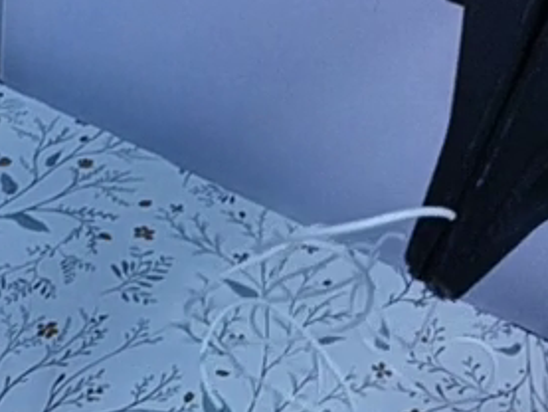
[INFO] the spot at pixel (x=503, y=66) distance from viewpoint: 14 centimeters
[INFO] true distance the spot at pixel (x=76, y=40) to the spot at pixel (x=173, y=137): 15 centimeters
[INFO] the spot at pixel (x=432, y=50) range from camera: 53 centimeters
